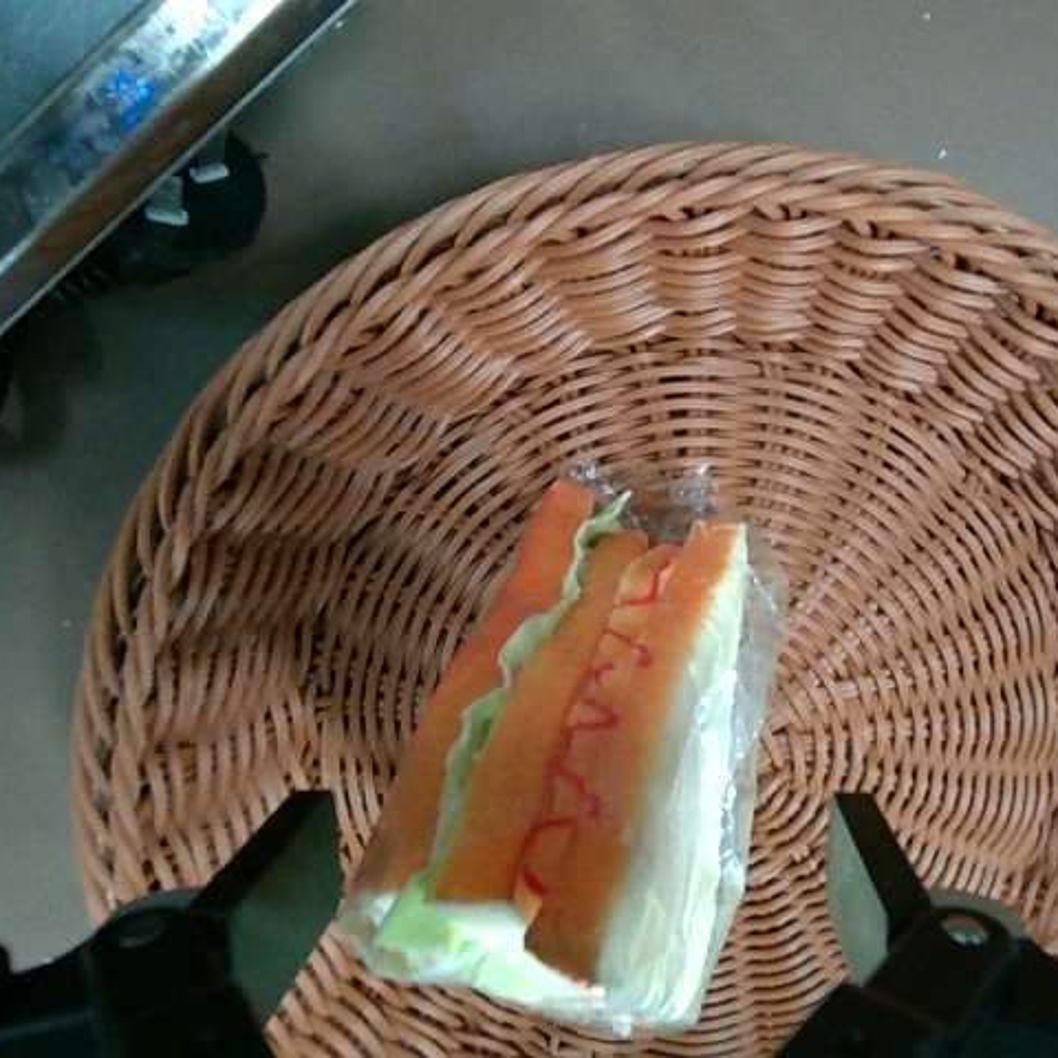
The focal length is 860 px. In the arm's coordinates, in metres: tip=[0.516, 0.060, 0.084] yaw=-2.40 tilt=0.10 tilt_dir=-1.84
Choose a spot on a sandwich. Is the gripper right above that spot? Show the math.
Sandwich: pixel (583, 770)
Where the gripper would land: (590, 814)
Error right in the picture ≈ -0.002 m
Error up in the picture ≈ 0.019 m
Picture right, in the arm's axes = (cos(yaw), sin(yaw)) = (cos(-2.40), sin(-2.40)) = (-0.737, -0.675)
Picture up, in the arm's axes = (-sin(yaw), cos(yaw)) = (0.675, -0.737)
Move = error right × picture right + error up × picture up = -0.002 × (-0.737, -0.675) + 0.019 × (0.675, -0.737) = (0.014, -0.013) m
Goal = tip + move = (0.516, 0.060) + (0.014, -0.013) = (0.530, 0.047) m
Length of the move = √(0.014² + (-0.013)²) = 0.019 m
Lined up (within 0.02 m)? 0.019 < 0.02, so yes
